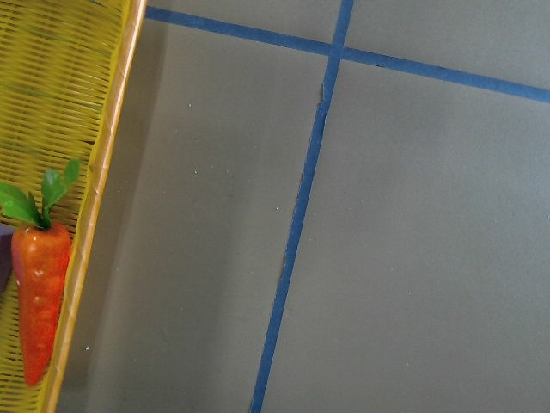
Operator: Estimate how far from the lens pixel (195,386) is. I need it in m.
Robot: 0.355
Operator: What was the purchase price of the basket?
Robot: The photo cannot show this.
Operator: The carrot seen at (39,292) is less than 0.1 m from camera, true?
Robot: No
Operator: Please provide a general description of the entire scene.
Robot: A yellow woven basket with a smooth rim occupies the left side of the view, and it holds an orange-red carrot with green leaves as well as part of a purple object at the edge. To the right lies a plain grey surface marked with crossing strips of blue tape.
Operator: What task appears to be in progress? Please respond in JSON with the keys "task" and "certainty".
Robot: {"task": "possibly picking items from or placing items into a basket", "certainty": "low"}
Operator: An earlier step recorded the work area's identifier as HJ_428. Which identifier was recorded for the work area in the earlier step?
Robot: HJ_428
